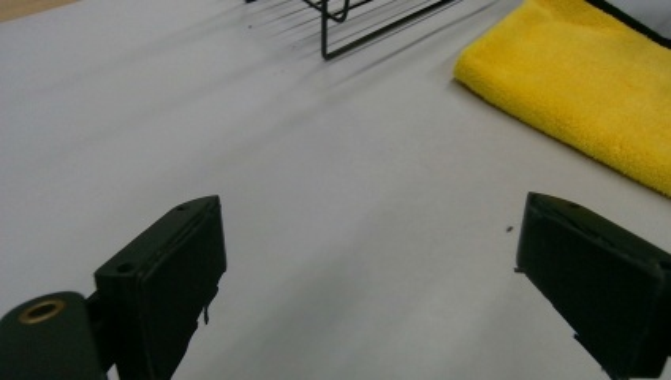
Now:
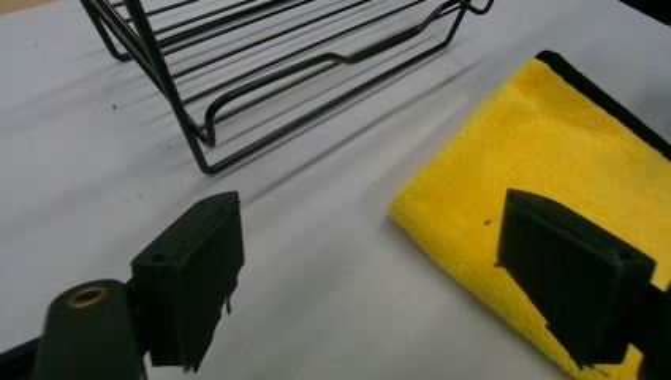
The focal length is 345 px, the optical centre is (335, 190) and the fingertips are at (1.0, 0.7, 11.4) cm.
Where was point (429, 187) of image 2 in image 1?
[482, 51]
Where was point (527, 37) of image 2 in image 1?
out of view
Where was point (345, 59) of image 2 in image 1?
out of view
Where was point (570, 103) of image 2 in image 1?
[575, 9]
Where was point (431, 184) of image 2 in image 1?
[482, 49]
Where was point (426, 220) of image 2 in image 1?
[482, 68]
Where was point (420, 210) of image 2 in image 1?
[477, 62]
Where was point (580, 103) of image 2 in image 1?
[582, 8]
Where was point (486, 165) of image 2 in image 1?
[518, 44]
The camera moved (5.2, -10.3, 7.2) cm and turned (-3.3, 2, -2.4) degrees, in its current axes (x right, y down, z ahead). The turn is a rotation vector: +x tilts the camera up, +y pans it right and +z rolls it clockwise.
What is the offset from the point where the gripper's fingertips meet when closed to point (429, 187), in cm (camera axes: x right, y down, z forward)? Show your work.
Match in image 1: (482, 51)
Lens distortion: small
Corrected for the turn = (482, 51) rotated by (3.3, -2, 2.4) degrees = (478, 36)
Parallax in y = 36 - 187 = -151 px
Pixels from centre = 36 - 190 = -154 px
Depth = (focal length * move down - pixels from centre * move ahead) / parallax = (345 * (-10.3) - (-154) * 7.2) / (-151) = (-3553.5 - (-1108.8)) / (-151) = -2444.7 / (-151) = 16.2 cm
Right of the camera = (x - centre x) * depth / focal length = (429 - 335) * 16.2 / 345 = 4.4 cm
Down from the camera = (y - centre y) * depth / focal length = (187 - 190) * 16.2 / 345 = -0.1 cm
Offset = (right, down, depth) - fingertips = (4.4, -0.1, 16.2) - (1.0, 0.7, 11.4) = (3.4, -0.8, 4.8) cm
Is that point where the fingertips would close? no
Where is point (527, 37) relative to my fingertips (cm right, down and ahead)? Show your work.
Match in image 1: out of view, so can't triangulate
Depth by eye ≈ 27.1 cm
Right of the camera ≈ 15.3 cm
Down from the camera ≈ -12.2 cm
Offset = (right, down, depth) - fingertips = (15.3, -12.2, 27.1) - (1.0, 0.7, 11.4) = (14.3, -12.9, 15.7) cm
Is that point where the fingertips would close? no
